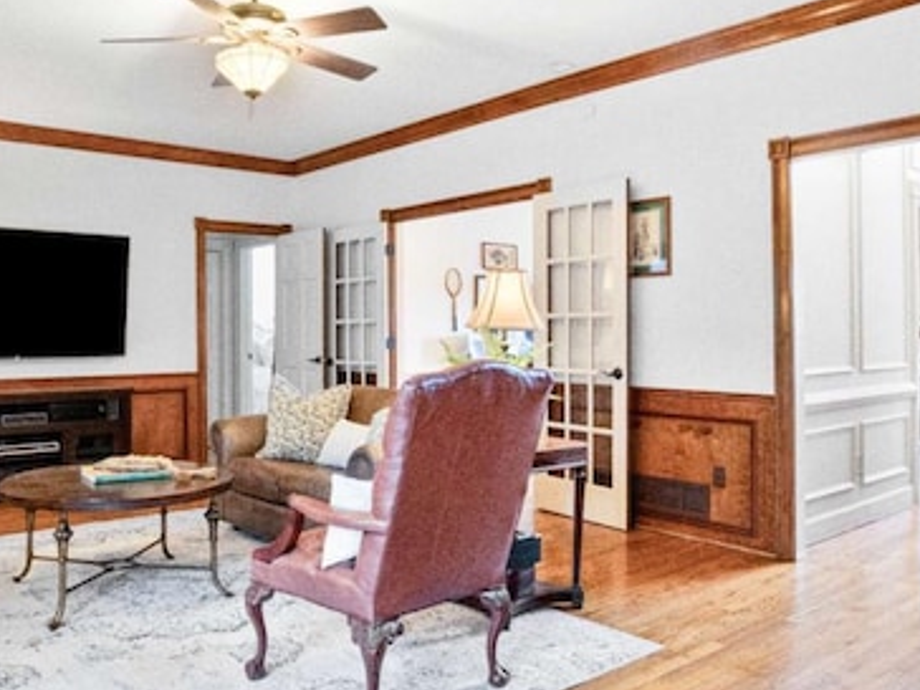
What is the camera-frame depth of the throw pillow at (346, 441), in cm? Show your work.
Opposite edges: (355, 421), (331, 468)
True size parallel to the image plane ≈ 26.2 cm
Size in pixels = √((355 - 331)² + (468 - 421)²) = 53 px
Focal length ≈ 830 px
Distance = focal length · true size / size in pixels = 830 · 26.2 / 53 = 410.3 cm
